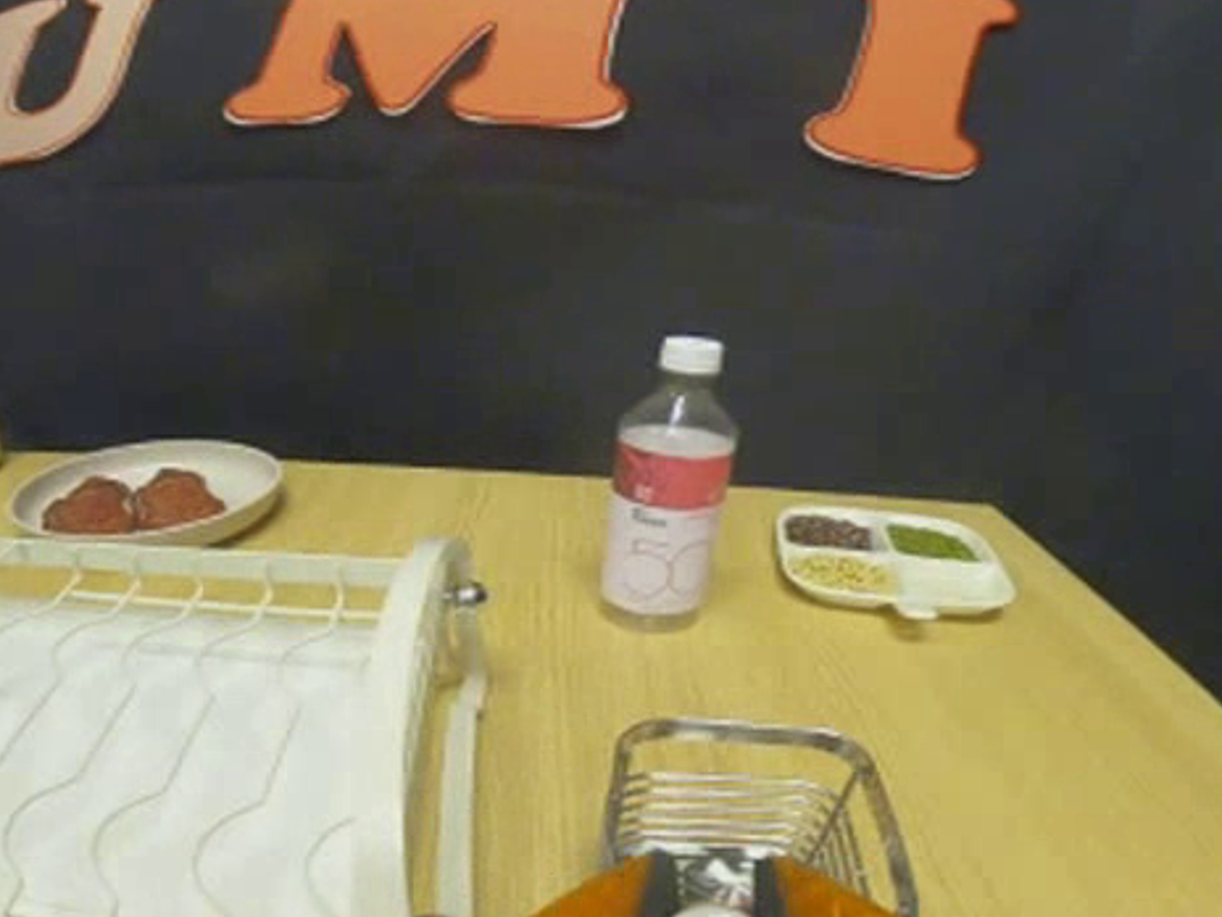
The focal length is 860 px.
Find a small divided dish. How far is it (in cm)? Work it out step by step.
Position in the image: (896, 557)
Edge pixels: (774, 551), (1009, 579)
Apparent size = √((1009 - 774)² + (579 - 551)²) = 237 px
Real size ≈ 16.0 cm
Depth = focal length × real size / apparent size = 860 × 16.0 / 237 = 58.1 cm
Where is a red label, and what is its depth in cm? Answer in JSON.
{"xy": [667, 488], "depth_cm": 42.4}
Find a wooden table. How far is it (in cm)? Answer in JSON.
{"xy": [1141, 831], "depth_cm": 33.7}
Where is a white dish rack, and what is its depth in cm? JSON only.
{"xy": [61, 752], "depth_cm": 29.7}
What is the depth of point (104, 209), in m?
0.62
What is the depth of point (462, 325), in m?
0.71
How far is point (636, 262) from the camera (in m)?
0.69
